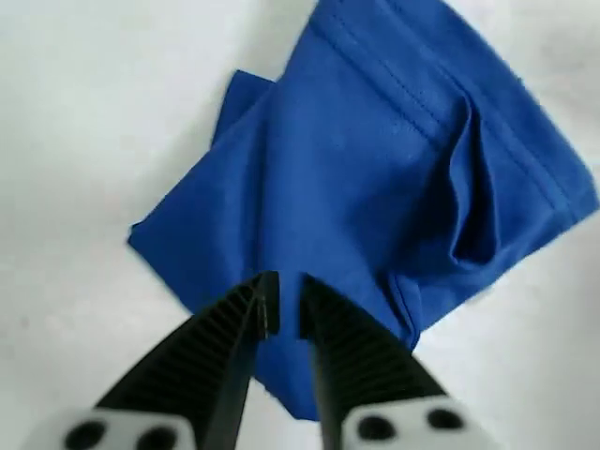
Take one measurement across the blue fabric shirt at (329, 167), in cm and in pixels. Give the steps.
Physical span: about 15.2 cm
Edge pixels: (250, 75), (450, 309)
Apparent span = sqrt((450 - 250)^2 + (309 - 75)^2) = 308 px
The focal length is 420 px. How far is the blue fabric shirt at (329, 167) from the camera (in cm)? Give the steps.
Depth = focal length * physical span / apparent span = 420 * 15.2 / 308 = 20.7 cm
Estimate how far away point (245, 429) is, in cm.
25.2
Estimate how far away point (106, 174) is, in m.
0.212
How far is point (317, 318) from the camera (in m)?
0.110
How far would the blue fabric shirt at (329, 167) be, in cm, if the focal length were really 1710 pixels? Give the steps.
Depth = focal length * physical span / apparent span = 1710 * 15.2 / 308 = 84.4 cm
